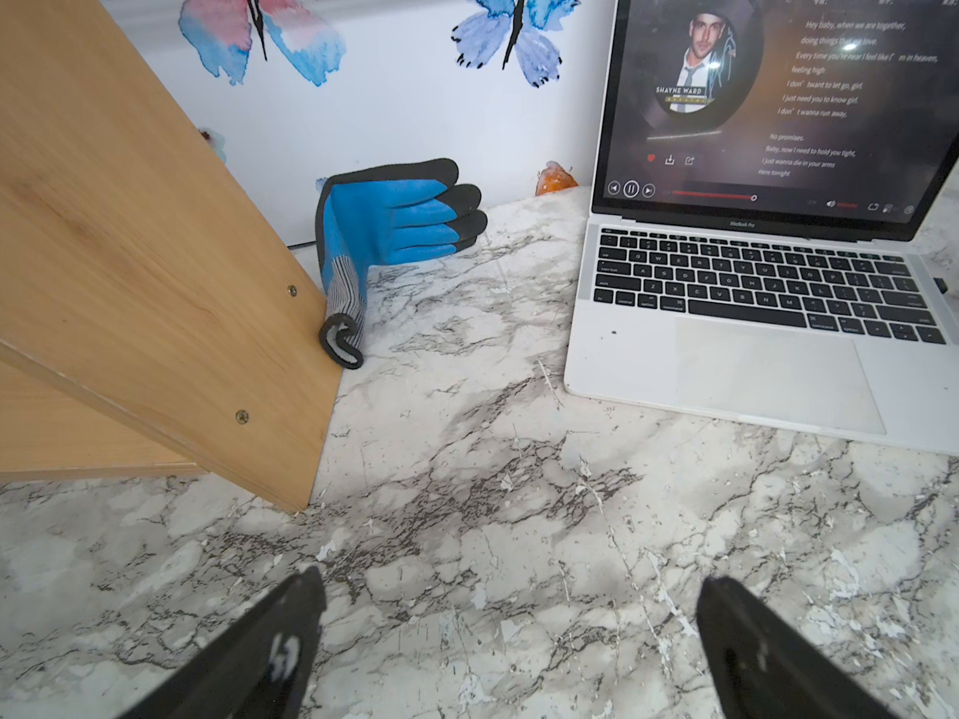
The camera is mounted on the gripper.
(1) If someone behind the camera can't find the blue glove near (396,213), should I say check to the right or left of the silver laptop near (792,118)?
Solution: left
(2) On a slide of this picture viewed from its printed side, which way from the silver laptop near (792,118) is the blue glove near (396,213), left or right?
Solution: left
